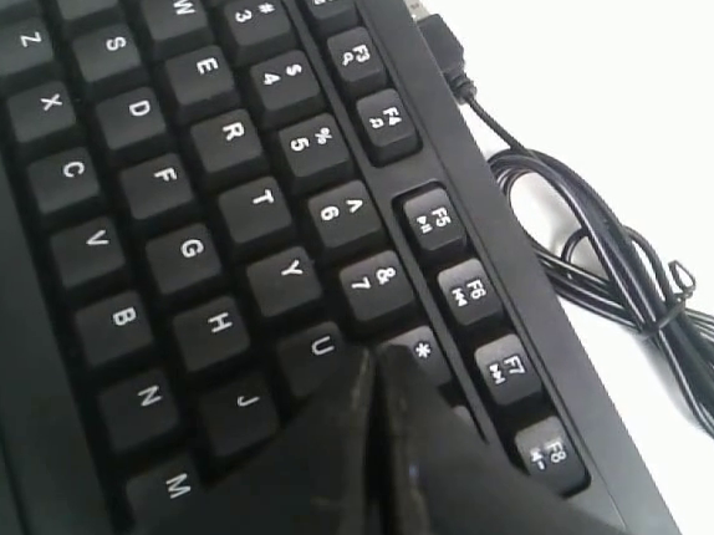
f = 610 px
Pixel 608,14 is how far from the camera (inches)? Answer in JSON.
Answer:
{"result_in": 7.4}
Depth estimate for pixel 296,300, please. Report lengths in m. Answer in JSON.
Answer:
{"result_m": 0.138}
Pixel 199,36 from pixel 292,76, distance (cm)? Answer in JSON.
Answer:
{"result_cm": 2.6}
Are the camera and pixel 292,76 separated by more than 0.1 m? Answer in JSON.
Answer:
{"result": true}
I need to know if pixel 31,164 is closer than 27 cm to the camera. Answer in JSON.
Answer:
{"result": true}
